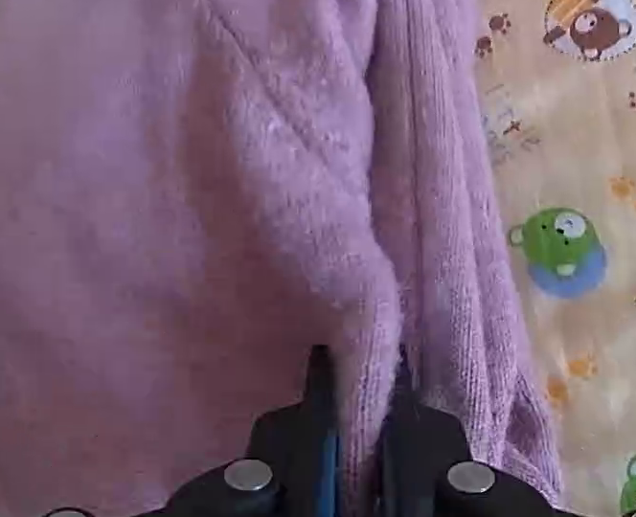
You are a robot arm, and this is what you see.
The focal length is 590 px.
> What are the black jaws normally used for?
Gripping and picking things up
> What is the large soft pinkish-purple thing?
A knitted garment
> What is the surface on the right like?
Pale yellowish, with cartoon animals and paw prints
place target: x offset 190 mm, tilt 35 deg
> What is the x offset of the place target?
190 mm
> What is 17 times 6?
102
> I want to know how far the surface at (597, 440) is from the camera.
5.0 inches.
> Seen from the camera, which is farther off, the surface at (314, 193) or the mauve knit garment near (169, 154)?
The mauve knit garment near (169, 154).
